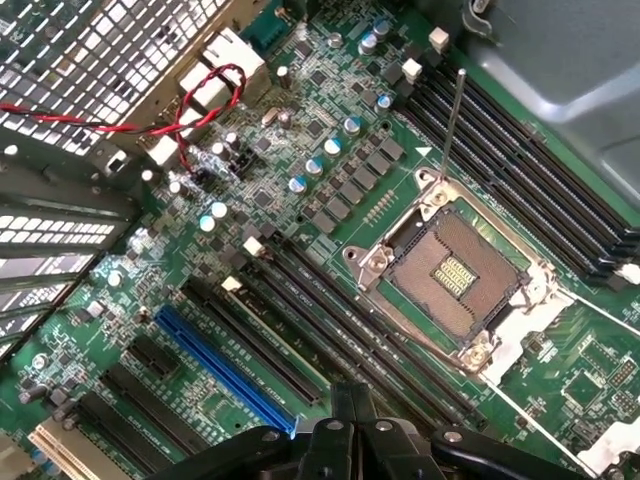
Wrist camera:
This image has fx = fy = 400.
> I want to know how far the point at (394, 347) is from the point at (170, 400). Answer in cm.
12.1 centimetres
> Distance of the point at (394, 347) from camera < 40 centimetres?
Yes
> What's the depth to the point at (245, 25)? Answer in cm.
19.1 centimetres
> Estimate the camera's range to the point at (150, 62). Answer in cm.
15.9 centimetres
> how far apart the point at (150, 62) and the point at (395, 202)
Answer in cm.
13.0 centimetres
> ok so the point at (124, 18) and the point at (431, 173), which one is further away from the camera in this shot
The point at (431, 173)
